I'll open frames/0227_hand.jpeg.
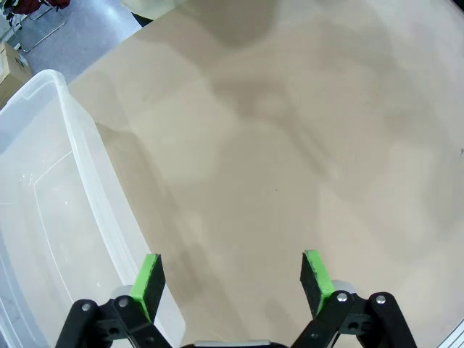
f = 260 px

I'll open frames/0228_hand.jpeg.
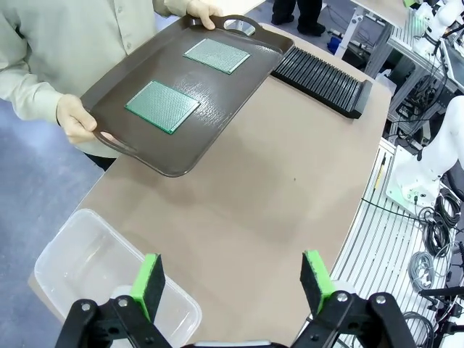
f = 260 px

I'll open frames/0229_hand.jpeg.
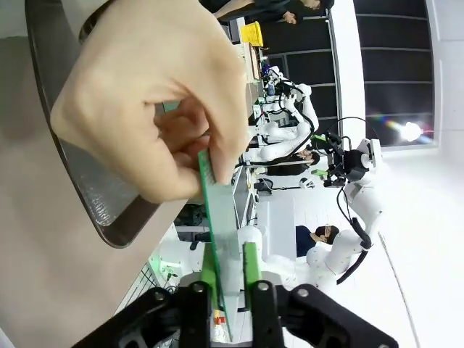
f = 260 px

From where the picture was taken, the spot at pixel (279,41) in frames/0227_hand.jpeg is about 11.6 inches away.
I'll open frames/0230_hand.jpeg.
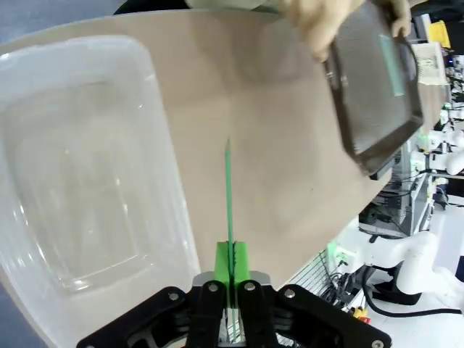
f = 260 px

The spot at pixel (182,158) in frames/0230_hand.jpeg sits 15.4 inches from the camera.
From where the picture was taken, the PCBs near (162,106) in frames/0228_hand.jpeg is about 16.9 inches away.
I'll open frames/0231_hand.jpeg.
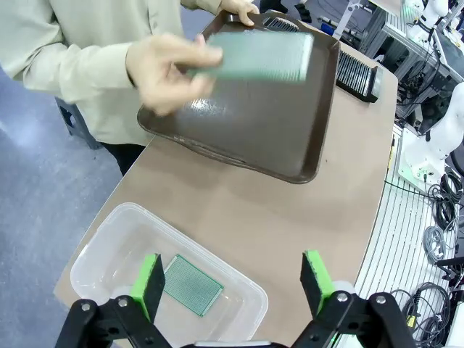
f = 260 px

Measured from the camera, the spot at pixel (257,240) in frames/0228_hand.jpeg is 22.7 inches away.
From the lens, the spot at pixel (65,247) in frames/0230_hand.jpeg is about 11.5 inches away.
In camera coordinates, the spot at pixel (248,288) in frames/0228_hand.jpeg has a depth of 20.9 inches.
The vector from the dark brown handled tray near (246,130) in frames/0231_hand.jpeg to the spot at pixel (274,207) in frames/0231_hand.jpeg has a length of 8.5 inches.
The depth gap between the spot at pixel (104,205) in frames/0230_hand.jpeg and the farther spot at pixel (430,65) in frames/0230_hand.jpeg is 33.6 inches.
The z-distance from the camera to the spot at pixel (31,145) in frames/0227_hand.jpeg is 12.2 inches.
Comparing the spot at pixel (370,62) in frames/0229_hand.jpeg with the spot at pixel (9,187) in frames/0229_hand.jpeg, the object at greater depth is the spot at pixel (370,62) in frames/0229_hand.jpeg.
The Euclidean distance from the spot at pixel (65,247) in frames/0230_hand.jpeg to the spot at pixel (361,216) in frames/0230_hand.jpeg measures 100.3 inches.
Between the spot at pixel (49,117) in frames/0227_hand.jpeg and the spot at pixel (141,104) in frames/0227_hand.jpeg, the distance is 6.3 inches.
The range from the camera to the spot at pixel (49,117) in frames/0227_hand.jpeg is 12.3 inches.
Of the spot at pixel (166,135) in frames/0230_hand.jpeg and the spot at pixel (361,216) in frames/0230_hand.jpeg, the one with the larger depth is the spot at pixel (361,216) in frames/0230_hand.jpeg.
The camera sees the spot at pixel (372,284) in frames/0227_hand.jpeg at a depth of 9.1 inches.
